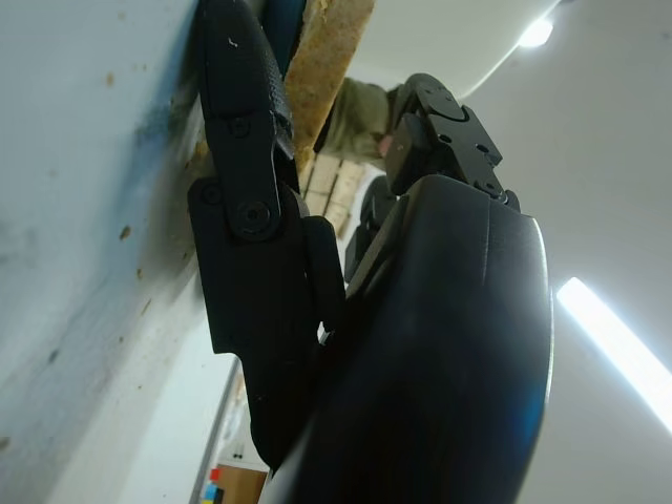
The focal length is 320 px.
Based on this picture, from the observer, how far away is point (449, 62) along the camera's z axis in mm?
264
